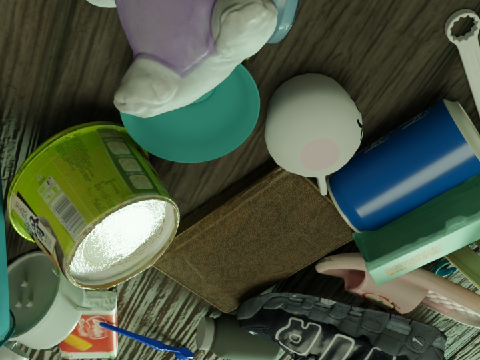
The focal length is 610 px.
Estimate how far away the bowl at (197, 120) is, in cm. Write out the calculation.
Edge pixels: (133, 139), (258, 88)
Real size ≈ 12.1 cm
Size in pixels = √((258 − 133)² + (139 − 88)²) = 135 px
Depth = focal length × real size ÷ size in pixels = 610 × 12.1 ÷ 135 = 54.7 cm
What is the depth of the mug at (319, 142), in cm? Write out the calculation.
Edge pixels: (339, 83), (283, 168)
Real size ≈ 9.6 cm
Size in pixels = √((339 − 283)² + (168 − 83)²) = 102 px
Depth = focal length × real size ÷ size in pixels = 610 × 9.6 ÷ 102 = 57.4 cm
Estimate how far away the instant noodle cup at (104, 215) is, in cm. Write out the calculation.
Edge pixels: (46, 141), (141, 272)
Real size ≈ 15.1 cm
Size in pixels = √((141 − 46)² + (272 − 141)²) = 162 px
Depth = focal length × real size ÷ size in pixels = 610 × 15.1 ÷ 162 = 56.9 cm
